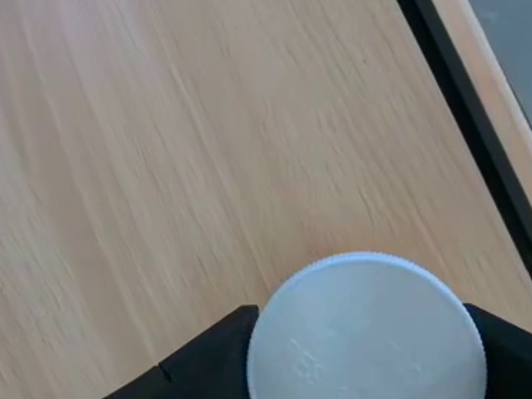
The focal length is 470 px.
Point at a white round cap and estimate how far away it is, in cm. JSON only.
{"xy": [366, 366], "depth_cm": 8.4}
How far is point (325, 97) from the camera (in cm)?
16.1
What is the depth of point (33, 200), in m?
0.162
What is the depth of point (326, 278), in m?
0.084
